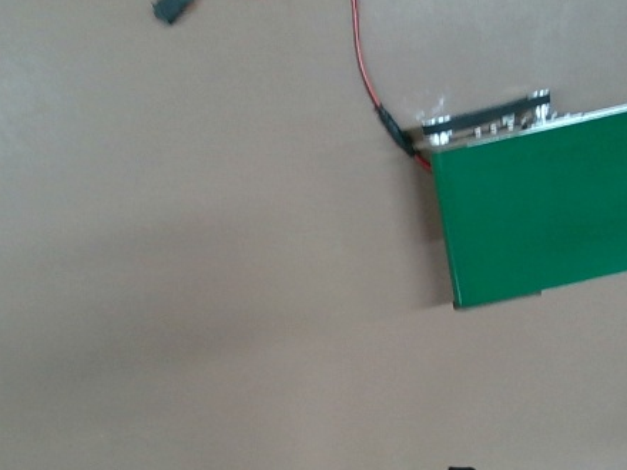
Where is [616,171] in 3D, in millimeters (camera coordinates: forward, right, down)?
(486, 268, -56)

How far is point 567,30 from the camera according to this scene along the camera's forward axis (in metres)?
0.524

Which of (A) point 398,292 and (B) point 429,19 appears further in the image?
(A) point 398,292

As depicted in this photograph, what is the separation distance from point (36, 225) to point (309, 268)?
0.931 feet

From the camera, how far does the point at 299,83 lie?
0.536 m

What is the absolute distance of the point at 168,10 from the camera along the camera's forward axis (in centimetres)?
50.8

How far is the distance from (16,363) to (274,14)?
0.462 meters

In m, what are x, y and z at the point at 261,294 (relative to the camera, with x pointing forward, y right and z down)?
(0.589, -0.055, 0.063)

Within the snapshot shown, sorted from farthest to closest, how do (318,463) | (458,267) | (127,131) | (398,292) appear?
(318,463)
(398,292)
(127,131)
(458,267)

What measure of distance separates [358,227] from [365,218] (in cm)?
1.1

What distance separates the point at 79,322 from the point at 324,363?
10.67 inches

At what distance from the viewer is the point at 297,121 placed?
545 millimetres

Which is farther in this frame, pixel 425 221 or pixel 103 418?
pixel 103 418

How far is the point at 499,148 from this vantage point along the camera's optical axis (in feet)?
1.584

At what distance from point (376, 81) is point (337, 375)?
0.315 meters

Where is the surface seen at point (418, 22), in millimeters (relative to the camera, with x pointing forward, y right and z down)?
(523, 97, -197)

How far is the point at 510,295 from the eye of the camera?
513mm

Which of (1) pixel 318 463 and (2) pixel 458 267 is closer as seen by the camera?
(2) pixel 458 267

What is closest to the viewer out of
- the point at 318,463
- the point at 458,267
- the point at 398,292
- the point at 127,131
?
the point at 458,267

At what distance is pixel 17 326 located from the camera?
597mm

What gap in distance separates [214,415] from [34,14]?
0.444 meters

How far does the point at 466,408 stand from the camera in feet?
2.049

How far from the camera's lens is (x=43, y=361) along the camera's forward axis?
606 millimetres
